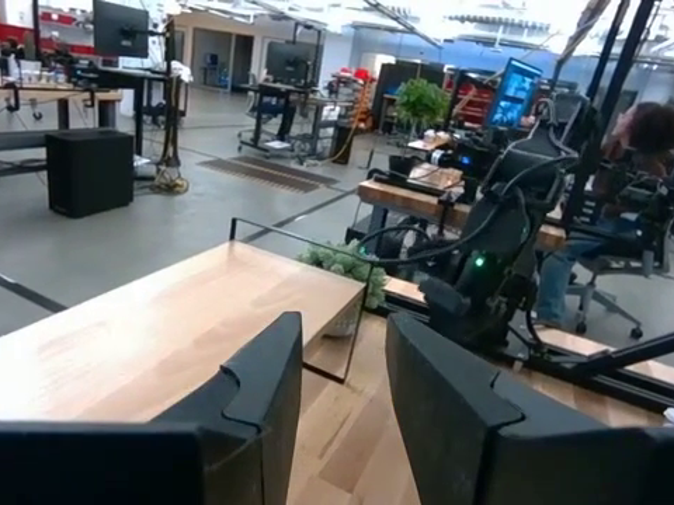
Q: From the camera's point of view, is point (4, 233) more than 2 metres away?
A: yes
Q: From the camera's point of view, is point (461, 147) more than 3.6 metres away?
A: no
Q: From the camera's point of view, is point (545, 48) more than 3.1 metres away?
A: yes
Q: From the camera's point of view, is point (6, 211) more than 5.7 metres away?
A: no
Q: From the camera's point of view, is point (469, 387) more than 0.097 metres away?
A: no
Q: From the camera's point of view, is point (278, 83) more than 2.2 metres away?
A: yes
